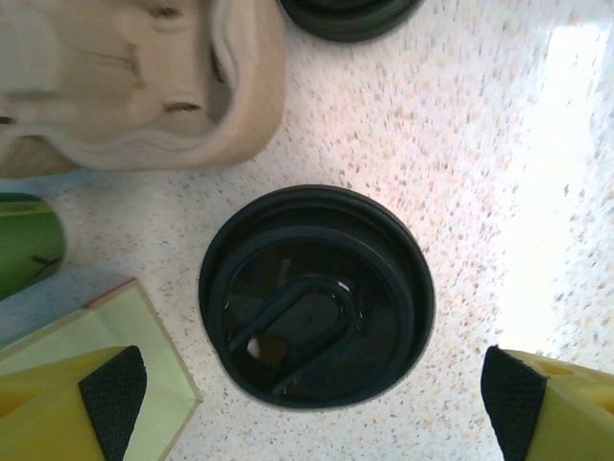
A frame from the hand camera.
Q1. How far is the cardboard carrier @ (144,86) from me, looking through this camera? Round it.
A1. roughly 20 cm

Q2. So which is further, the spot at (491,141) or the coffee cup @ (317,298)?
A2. the spot at (491,141)

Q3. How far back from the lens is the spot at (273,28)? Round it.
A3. roughly 17 cm

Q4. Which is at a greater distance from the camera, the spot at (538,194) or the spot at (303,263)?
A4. the spot at (538,194)

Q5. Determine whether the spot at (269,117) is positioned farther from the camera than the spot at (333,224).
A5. yes

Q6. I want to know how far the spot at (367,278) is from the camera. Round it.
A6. roughly 12 cm

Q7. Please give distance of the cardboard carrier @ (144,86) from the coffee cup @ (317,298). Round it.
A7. roughly 15 cm

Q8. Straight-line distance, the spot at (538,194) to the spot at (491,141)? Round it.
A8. roughly 4 cm

